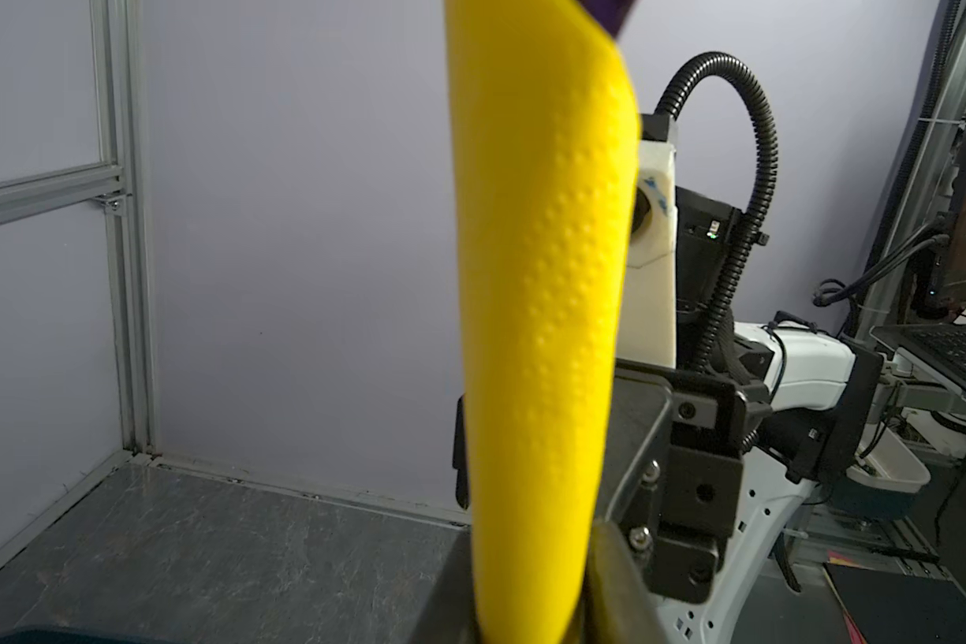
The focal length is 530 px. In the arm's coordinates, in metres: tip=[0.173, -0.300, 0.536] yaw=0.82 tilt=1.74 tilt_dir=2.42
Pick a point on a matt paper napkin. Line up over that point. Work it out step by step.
Matt paper napkin: pixel (540, 281)
Spot straight below the gripper: below the image
Gap right in the image ≈ -0.005 m
Gap up in the image ≈ -0.020 m (measured parallel to the ground, though from here the point appears above the landing spot)
Image right, in the arm's axes = (cos(yaw), sin(yaw)) = (cos(0.82), sin(0.82)) = (0.682, 0.731)
Image up, in the arm's axes = (-sin(yaw), cos(yaw)) = (-0.731, 0.682)
Move = gap right × image right + gap up × image up = -0.005 × (0.682, 0.731) + (-0.020) × (-0.731, 0.682) = (0.011, -0.017) m
New position = tip + move = (0.173, -0.300) + (0.011, -0.017) = (0.184, -0.317) m
Distance to move = √(0.011² + (-0.017)²) = 0.02025 m
Lined up before moving (within 0.02 m)? 0.02025 ≥ 0.02, so no
